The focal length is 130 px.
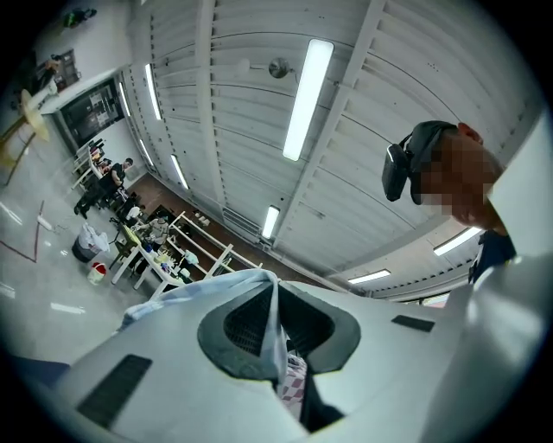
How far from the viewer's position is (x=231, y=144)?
2179 millimetres

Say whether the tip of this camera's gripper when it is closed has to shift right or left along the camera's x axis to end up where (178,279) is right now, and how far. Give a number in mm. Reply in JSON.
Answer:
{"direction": "left", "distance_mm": 1385}

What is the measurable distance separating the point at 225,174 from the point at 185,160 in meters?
1.717

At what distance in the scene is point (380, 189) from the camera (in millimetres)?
1472

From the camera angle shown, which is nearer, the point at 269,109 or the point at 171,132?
the point at 269,109

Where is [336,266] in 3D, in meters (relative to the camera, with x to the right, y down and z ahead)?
(1.760, 1.370, 3.476)

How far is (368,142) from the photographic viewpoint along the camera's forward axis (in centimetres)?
117.8

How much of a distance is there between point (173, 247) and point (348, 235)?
184.97 inches

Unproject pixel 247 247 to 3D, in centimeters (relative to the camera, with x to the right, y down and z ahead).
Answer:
(-95.7, 94.8, 429.9)

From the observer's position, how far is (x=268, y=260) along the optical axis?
4199 mm

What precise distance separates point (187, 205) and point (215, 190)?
2128 mm

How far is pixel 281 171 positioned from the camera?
2132mm

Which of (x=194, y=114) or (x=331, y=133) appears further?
(x=194, y=114)

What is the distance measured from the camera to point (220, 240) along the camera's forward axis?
165.84 inches

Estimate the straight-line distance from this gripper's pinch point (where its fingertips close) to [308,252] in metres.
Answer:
3.777

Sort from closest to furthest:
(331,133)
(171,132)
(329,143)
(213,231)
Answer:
1. (331,133)
2. (329,143)
3. (171,132)
4. (213,231)

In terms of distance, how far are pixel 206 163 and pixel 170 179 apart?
10.239ft

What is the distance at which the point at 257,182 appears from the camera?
2616 millimetres

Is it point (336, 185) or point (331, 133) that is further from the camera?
point (336, 185)

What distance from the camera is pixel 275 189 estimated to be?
8.265 ft

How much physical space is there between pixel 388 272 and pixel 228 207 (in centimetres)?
454.6

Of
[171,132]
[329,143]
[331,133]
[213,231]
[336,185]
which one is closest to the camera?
[331,133]

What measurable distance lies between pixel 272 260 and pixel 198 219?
2806 millimetres

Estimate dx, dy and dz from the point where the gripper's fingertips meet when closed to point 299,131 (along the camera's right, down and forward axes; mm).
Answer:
(229, -941, 1053)

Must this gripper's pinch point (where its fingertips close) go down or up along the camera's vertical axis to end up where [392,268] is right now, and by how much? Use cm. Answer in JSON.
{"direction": "down", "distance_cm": 111.3}

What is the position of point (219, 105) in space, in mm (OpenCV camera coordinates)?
(-919, -1857, 1649)

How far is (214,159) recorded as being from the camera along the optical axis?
101.22 inches
